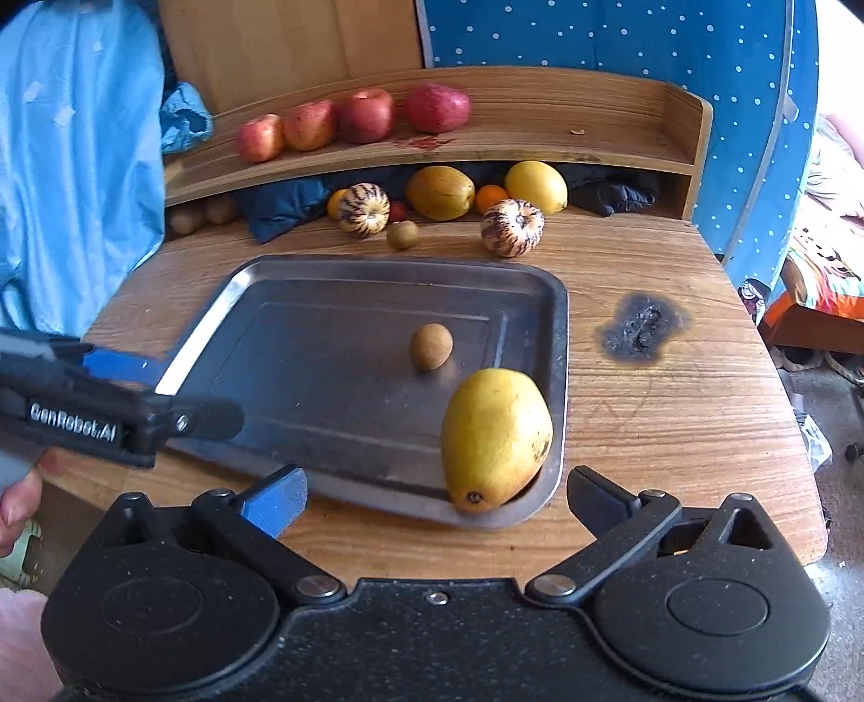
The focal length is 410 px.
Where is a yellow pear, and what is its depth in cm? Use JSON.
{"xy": [496, 430], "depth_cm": 17.5}
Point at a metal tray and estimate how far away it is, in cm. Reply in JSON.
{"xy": [304, 339], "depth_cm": 29.9}
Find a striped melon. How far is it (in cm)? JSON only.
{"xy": [364, 208], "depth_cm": 35.0}
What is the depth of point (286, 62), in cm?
37.7
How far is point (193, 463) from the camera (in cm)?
23.6
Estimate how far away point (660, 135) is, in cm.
35.8
